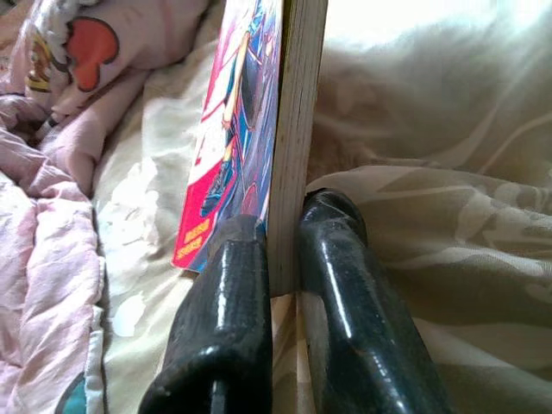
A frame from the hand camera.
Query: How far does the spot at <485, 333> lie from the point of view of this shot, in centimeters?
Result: 9.3 centimeters.
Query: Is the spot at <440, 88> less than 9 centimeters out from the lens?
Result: No.
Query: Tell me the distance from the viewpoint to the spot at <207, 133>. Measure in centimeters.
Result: 22.8 centimeters.
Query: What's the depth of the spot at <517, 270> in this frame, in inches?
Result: 3.7 inches.
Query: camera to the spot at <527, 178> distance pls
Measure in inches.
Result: 4.4 inches.
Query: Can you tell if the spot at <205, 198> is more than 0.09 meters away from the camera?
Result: Yes.
